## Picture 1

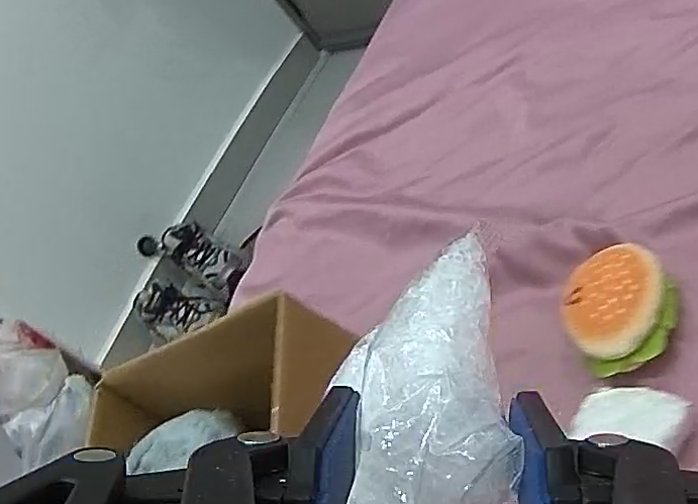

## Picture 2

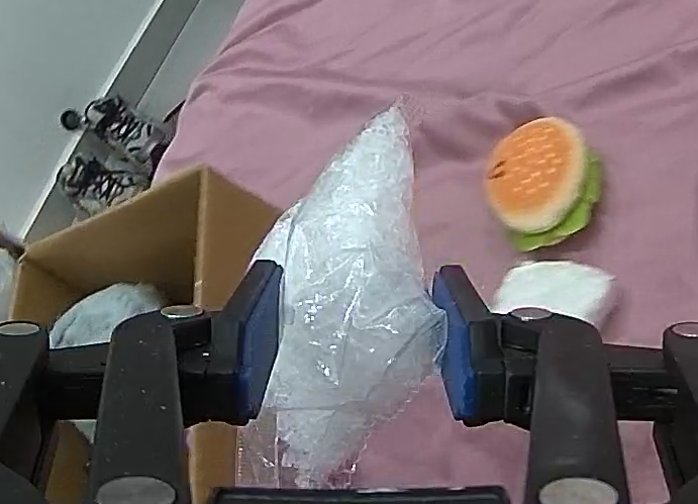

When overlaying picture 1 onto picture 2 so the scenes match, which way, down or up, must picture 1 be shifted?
Up
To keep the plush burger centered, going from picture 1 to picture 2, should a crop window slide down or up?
Up
